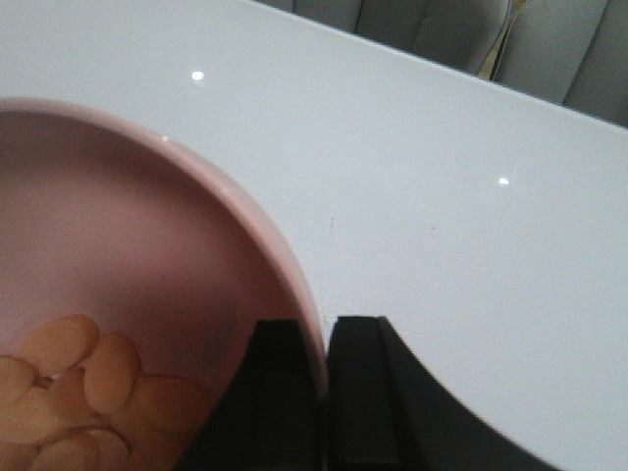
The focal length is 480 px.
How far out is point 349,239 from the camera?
0.401 meters

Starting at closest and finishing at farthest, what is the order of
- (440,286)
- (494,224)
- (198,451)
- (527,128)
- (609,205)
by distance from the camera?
(198,451), (440,286), (494,224), (609,205), (527,128)

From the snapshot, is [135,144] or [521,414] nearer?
[135,144]

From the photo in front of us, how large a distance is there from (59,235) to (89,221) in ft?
0.042

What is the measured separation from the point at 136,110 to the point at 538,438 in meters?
0.437

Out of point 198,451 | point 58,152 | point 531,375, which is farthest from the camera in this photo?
point 531,375

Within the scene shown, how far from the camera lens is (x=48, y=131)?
0.122 meters

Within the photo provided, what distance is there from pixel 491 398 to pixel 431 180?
20.8cm

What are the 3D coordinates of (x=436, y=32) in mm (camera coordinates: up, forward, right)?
(314, 796, 205)

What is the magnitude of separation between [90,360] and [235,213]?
24.7cm

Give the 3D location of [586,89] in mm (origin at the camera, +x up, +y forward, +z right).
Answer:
(214, 776, 438)

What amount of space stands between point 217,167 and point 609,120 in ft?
2.262

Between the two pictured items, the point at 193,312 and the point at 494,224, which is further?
the point at 494,224

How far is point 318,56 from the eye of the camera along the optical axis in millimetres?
582

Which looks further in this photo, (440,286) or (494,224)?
(494,224)

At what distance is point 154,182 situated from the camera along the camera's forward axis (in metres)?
0.137

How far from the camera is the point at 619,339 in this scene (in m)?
0.366

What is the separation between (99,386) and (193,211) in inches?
2.58

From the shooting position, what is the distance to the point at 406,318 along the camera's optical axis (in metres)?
0.358

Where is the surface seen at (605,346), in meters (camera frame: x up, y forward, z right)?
(-0.091, 0.360, 0.218)

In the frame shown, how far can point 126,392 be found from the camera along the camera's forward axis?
0.156 metres

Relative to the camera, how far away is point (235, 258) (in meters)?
0.151

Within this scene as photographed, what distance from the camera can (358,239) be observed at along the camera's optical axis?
0.402 m
